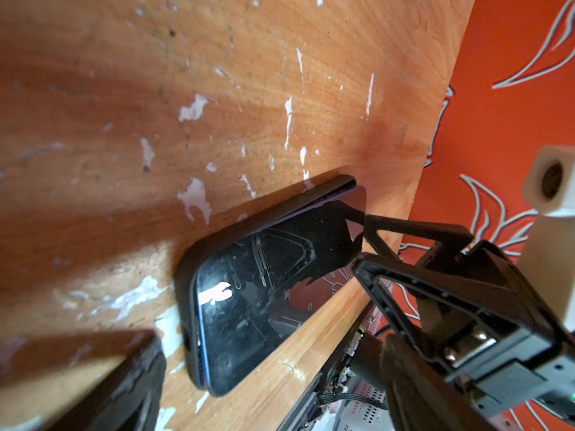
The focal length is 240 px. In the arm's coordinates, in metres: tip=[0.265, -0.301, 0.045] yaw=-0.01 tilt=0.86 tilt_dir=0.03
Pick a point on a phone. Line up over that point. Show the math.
Phone: pixel (259, 275)
Spot straight below the gripper: (228, 318)
Gap right in the image ≈ 0.021 m
Gap up in the image ≈ 0.010 m
Image right, in the arm's axes = (cos(yaw), sin(yaw)) = (cos(-0.01), sin(-0.01)) = (1.000, -0.010)
Image up, in the arm's axes = (-sin(yaw), cos(yaw)) = (0.010, 1.000)
Move = gap right × image right + gap up × image up = 0.021 × (1.000, -0.010) + 0.010 × (0.010, 1.000) = (0.021, 0.010) m
New position = tip + move = (0.265, -0.301) + (0.021, 0.010) = (0.286, -0.291) m
Length of the move = √(0.021² + 0.010²) = 0.023 m
Lined up before moving (within 0.02 m)? 0.023 ≥ 0.02, so no
